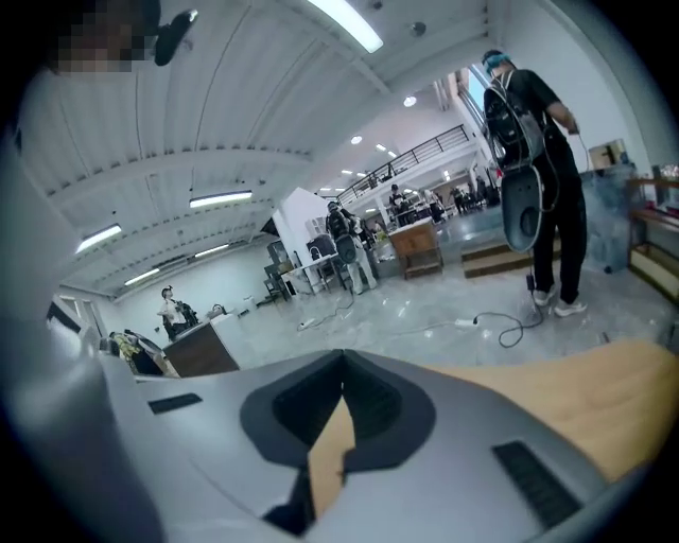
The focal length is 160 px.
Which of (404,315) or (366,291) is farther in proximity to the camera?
(366,291)

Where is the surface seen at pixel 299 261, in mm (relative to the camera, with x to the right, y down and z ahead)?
(-1235, -312, 4470)

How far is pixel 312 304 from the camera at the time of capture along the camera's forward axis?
10.345ft

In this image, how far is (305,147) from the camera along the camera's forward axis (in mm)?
2505

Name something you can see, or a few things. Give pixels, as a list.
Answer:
- table (594,392)

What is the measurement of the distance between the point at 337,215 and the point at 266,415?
2.517 meters

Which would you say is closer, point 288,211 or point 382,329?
point 382,329

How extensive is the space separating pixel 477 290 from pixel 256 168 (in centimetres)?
374.9

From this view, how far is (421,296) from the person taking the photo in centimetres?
171.5

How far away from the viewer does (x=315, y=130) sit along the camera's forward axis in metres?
2.153

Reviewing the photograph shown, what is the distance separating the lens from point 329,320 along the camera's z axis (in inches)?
83.64

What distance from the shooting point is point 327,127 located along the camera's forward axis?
2173mm

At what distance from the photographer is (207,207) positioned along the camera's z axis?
2757 mm

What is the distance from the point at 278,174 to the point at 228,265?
3426 mm

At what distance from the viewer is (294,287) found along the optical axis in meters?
4.047

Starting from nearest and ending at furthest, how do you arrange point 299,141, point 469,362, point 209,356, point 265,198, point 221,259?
point 469,362
point 209,356
point 299,141
point 265,198
point 221,259

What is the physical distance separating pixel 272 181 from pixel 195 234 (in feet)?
8.702

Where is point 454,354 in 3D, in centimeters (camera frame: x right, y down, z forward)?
(69.8, 51.7, 82.5)
